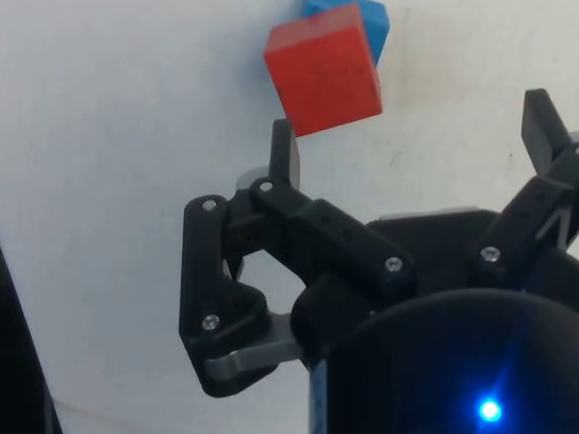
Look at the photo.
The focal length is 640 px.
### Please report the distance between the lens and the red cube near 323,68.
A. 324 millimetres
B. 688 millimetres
A. 324 millimetres

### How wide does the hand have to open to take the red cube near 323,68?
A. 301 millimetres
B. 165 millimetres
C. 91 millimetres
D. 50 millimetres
D. 50 millimetres

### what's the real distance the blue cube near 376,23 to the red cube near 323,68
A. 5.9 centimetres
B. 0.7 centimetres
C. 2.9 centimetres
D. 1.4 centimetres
A. 5.9 centimetres

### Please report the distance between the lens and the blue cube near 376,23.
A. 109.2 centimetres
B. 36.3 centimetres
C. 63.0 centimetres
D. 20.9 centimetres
B. 36.3 centimetres

